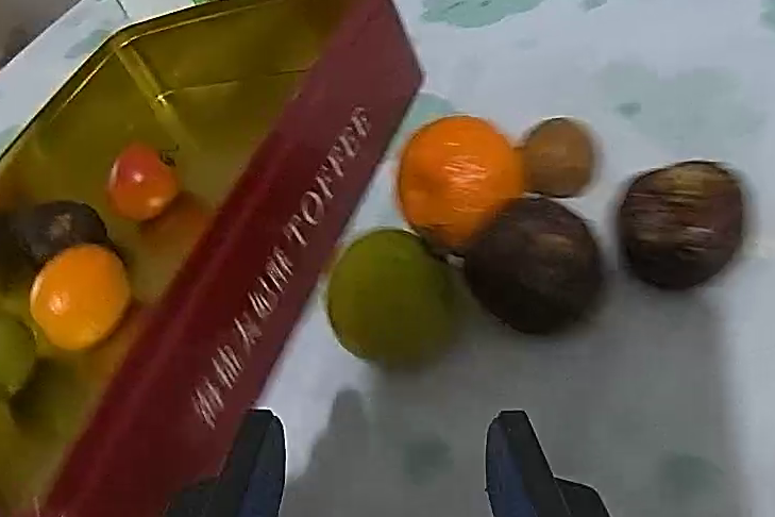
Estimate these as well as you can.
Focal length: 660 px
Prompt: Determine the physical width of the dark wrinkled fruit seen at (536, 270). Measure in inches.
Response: about 1.3 inches

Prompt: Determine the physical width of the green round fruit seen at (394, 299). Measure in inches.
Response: about 1.3 inches

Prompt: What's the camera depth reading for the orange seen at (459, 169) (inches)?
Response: about 7.0 inches

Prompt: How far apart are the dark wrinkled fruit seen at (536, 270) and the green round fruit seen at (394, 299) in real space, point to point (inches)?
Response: about 1.4 inches

